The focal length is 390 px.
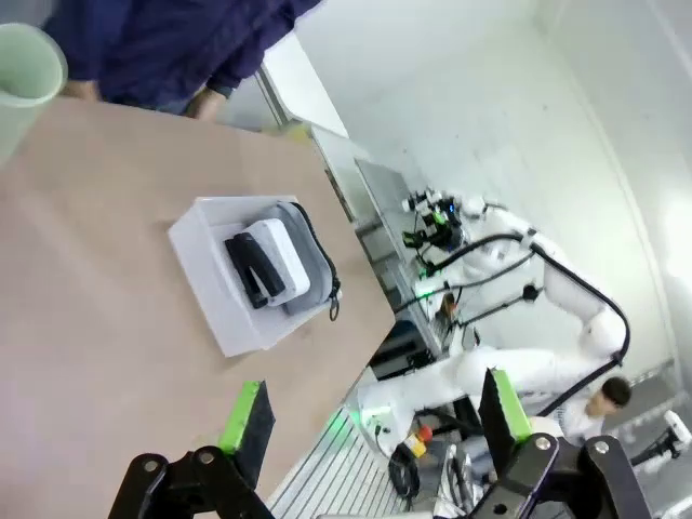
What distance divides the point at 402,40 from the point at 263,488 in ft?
9.895

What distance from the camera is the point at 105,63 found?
0.482 meters

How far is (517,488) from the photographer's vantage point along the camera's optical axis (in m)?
0.077

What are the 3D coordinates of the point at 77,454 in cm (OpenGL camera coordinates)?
(-24.8, -17.5, -27.0)

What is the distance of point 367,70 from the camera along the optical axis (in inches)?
115.52

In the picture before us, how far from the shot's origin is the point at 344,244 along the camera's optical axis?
1.050m

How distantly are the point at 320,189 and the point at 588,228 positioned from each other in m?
2.877

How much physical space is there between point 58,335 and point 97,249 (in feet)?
0.392

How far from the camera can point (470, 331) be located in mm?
2603

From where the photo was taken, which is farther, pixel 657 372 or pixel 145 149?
pixel 657 372

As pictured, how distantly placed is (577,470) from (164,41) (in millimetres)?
673

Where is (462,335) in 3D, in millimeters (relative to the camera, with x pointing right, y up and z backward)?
(727, -440, -2361)

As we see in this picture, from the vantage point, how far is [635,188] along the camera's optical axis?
2615mm

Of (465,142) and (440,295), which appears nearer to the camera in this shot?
(440,295)

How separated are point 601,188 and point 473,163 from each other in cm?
119.0

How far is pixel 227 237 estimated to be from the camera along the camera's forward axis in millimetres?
617

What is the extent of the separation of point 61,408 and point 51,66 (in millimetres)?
300

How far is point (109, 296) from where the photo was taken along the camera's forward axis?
380mm

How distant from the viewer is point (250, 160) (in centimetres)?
78.3

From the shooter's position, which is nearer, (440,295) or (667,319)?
(440,295)

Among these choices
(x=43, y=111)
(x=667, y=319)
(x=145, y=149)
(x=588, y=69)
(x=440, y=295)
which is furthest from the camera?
(x=667, y=319)

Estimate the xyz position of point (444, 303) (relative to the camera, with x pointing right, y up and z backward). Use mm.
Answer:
(568, -218, -2204)

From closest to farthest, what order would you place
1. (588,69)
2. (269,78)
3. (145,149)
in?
1. (145,149)
2. (269,78)
3. (588,69)
